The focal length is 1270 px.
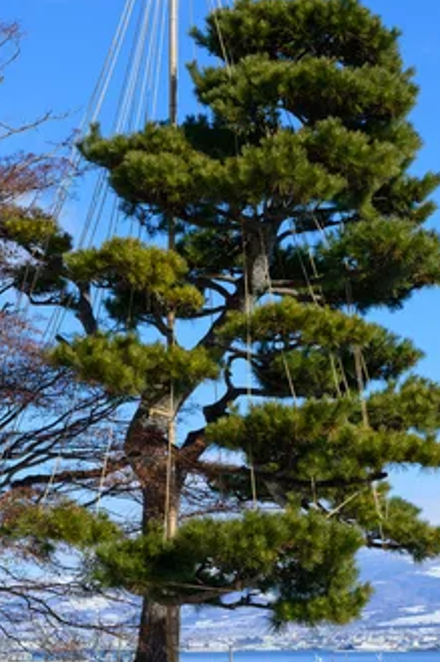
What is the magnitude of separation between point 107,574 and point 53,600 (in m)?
3.59

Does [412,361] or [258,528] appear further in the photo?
[412,361]

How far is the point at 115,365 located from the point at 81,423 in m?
3.40

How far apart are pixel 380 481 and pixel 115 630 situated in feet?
12.7

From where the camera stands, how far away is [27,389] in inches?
633

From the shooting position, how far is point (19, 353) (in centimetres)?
1603

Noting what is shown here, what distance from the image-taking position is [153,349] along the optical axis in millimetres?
13489

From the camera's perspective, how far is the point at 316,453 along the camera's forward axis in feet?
43.2

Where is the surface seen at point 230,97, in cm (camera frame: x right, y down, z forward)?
(12, -274, 1484)

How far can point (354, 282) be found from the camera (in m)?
15.8

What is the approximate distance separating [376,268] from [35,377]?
4.54 m

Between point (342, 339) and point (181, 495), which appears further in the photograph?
point (181, 495)

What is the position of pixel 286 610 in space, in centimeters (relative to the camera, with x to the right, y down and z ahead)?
(66, 277, 1266)

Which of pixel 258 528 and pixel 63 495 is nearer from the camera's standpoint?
pixel 258 528

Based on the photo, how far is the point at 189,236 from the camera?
16381mm

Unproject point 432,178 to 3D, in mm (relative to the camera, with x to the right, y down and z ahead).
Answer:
(2721, -1950, 16084)

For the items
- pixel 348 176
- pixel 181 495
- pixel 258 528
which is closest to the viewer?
pixel 258 528

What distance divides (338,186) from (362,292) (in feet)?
7.53

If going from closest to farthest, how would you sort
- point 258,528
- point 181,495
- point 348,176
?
point 258,528
point 348,176
point 181,495

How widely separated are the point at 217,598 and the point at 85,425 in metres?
3.80

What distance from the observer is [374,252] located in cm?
1479

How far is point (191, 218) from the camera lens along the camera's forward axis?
15.2 m

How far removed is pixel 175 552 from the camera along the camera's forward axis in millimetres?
12858
